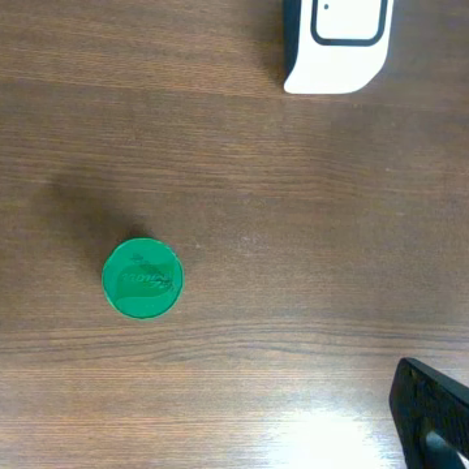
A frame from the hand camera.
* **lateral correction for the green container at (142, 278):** left
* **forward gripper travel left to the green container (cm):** 21.9
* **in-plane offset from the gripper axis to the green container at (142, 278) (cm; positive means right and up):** -3.5, -10.8
